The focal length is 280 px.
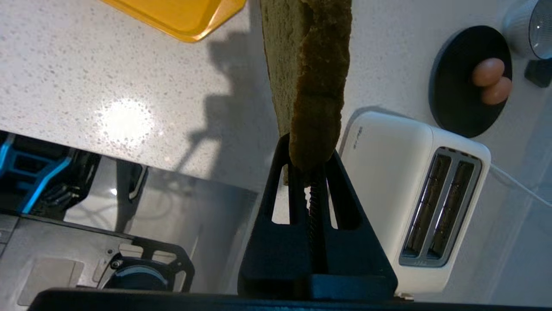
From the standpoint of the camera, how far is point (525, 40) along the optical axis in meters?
0.50

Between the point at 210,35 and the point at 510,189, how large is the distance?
2.374 ft

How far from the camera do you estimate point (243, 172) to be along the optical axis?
413 millimetres

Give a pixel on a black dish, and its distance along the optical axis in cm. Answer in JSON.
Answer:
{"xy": [453, 86], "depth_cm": 50.8}

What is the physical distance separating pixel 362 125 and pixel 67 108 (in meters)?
0.38

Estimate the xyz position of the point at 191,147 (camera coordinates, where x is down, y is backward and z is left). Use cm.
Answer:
(-1.2, -38.0, 11.7)

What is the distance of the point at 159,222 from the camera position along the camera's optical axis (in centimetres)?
111.4

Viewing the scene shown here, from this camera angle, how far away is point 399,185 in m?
0.33

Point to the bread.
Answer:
(308, 74)

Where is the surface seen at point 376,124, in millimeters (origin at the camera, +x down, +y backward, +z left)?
(-44, -387, -138)

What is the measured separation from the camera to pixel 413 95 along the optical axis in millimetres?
495

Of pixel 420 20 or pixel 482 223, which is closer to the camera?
pixel 420 20

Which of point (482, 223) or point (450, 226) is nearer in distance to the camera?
point (450, 226)

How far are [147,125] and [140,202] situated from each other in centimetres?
83.0

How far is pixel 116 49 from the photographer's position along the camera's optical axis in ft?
1.06

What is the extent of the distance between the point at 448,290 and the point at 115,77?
779 millimetres

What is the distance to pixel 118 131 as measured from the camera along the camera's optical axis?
344 mm

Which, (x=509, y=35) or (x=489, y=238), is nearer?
(x=509, y=35)

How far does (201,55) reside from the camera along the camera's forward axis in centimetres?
35.8
